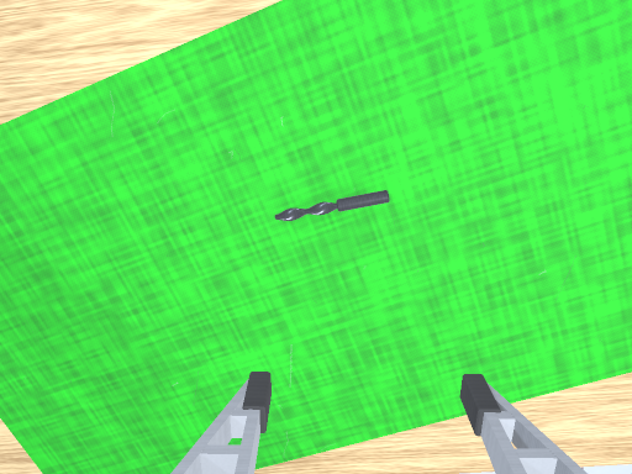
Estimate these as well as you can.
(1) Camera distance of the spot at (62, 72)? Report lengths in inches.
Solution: Roughly 12.3 in.
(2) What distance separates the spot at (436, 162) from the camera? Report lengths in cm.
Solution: The camera is 32.0 cm from the spot at (436, 162).
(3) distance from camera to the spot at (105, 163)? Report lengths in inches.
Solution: 13.1 in.
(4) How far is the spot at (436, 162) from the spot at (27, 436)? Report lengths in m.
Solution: Approximately 0.403 m.
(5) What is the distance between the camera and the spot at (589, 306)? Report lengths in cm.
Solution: About 35.3 cm.
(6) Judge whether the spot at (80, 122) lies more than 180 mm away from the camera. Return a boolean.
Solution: true
